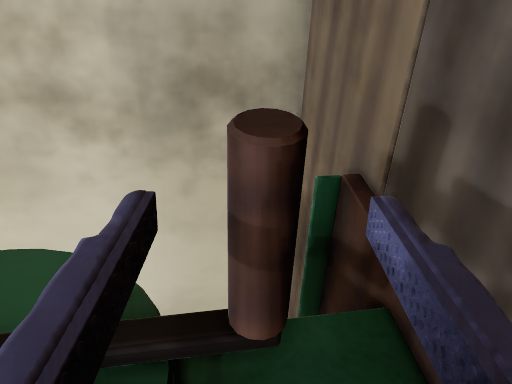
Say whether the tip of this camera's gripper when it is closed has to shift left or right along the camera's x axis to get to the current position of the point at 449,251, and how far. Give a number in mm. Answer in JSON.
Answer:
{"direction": "right", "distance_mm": 54}

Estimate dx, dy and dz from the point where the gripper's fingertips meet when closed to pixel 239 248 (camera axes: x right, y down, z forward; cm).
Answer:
(-0.9, 1.3, -0.8)

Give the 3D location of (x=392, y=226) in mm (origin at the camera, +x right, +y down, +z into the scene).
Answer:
(44, 11, 142)

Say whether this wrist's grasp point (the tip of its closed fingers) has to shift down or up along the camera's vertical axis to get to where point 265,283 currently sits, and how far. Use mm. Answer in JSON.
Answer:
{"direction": "down", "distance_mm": 27}

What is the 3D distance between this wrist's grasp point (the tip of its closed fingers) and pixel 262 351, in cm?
9.7

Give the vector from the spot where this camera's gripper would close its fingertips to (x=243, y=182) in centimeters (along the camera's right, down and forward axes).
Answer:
(-0.7, -1.1, -2.5)

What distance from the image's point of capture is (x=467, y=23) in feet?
0.64

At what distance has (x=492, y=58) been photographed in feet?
0.59

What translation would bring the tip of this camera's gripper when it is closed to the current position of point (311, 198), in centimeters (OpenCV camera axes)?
(5.5, -0.1, 28.9)

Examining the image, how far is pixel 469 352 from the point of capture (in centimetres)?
9.1

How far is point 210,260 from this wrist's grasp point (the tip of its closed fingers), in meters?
0.46

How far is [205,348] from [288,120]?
0.352ft

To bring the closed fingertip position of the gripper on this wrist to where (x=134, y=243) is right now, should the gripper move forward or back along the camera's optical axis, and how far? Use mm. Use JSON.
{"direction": "back", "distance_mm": 34}

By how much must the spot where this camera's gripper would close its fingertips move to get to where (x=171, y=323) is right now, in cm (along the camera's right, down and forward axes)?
(-4.0, 5.0, 2.6)

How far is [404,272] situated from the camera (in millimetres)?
129

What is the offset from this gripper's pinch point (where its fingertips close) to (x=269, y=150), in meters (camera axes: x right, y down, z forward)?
(0.001, -0.021, -0.034)

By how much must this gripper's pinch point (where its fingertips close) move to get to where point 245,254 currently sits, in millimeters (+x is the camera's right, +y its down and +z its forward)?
(-7, 15, -8)

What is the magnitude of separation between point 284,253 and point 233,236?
2.0 centimetres

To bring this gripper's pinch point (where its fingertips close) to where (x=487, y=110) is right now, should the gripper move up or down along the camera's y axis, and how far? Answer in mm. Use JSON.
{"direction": "up", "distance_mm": 43}

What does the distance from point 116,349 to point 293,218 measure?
0.10 m
